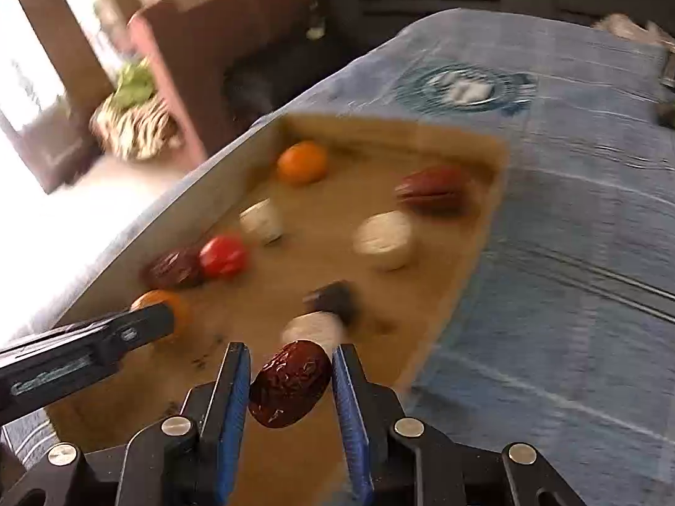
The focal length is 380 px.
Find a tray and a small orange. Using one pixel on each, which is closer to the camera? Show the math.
Tray: pixel (291, 472), depth ≈ 15.5 cm
Small orange: pixel (300, 164), depth ≈ 28.6 cm
Comparison: 15.5 < 28.6
Closer: tray
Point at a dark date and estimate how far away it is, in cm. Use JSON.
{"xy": [287, 388], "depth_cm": 11.5}
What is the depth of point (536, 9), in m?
0.808
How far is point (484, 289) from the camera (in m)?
0.191
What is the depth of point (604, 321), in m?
0.148
